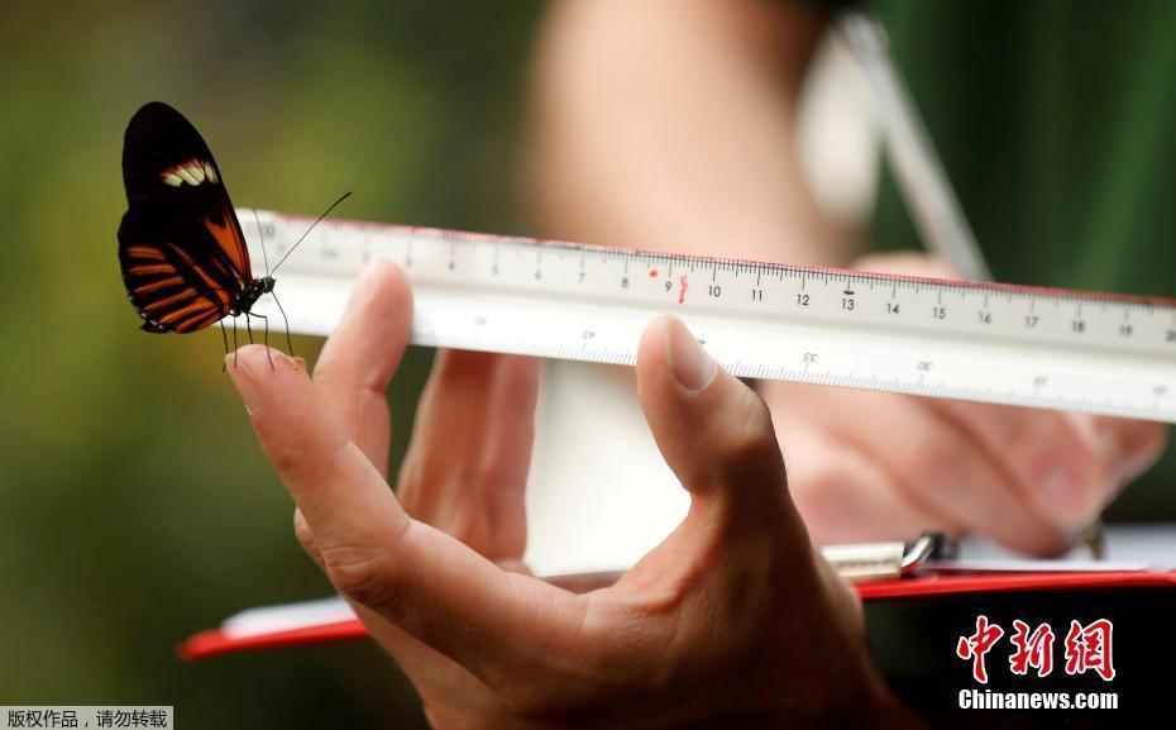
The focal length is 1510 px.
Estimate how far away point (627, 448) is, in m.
0.45
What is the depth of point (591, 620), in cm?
29.0
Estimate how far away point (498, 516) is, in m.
0.36
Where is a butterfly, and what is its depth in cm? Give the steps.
Position in the image: (185, 233)
Edges: (147, 104), (225, 349)
Span in the image = √((225 − 147)² + (349 − 104)²) = 257 px
True span ≈ 5.1 cm
Depth = focal length × true span ÷ span in the image = 1510 × 5.1 ÷ 257 = 30.0 cm
